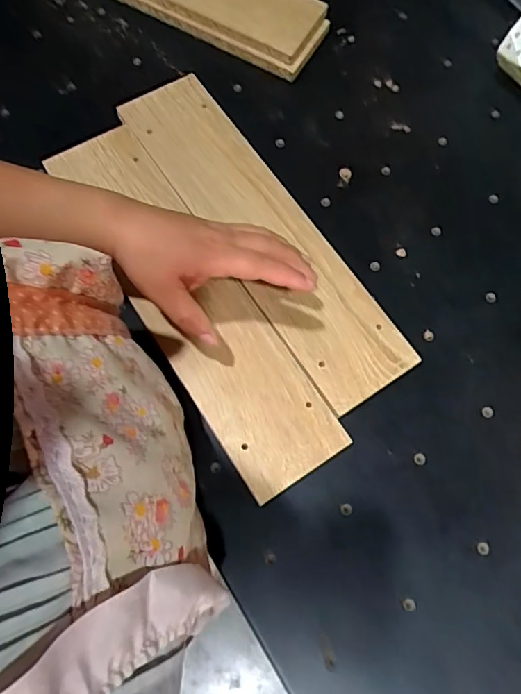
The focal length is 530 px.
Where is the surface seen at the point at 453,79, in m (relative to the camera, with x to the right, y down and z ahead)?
(0.220, -0.306, 0.608)

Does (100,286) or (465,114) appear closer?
(100,286)

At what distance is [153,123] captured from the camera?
1.770 ft

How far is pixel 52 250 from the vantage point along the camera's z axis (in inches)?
11.44

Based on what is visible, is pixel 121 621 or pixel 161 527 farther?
pixel 161 527

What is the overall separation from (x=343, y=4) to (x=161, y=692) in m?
0.73

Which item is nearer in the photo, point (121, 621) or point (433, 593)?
point (121, 621)

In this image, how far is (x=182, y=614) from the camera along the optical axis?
28.0cm

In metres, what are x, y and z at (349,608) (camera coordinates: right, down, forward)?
(0.069, 0.201, 0.409)

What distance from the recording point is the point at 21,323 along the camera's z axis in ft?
0.91

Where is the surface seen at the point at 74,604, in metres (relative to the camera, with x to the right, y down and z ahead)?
(-0.083, 0.115, 0.238)

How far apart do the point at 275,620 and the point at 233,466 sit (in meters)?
0.12

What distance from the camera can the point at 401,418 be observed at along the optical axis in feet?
1.50

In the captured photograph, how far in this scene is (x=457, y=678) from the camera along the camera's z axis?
1.289 ft

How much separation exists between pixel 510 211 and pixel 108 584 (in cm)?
50.5

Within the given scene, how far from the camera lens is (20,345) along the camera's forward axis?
0.909ft

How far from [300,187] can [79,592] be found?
0.42 meters

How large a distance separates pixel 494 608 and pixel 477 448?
0.402ft

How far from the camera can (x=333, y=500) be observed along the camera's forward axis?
1.406 ft

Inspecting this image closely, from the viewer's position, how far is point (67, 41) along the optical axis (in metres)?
0.59

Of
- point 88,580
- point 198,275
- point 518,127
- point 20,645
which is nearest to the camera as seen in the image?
point 20,645

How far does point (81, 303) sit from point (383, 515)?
28.3 cm

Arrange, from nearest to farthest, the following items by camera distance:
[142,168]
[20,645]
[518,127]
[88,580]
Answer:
[20,645] < [88,580] < [142,168] < [518,127]
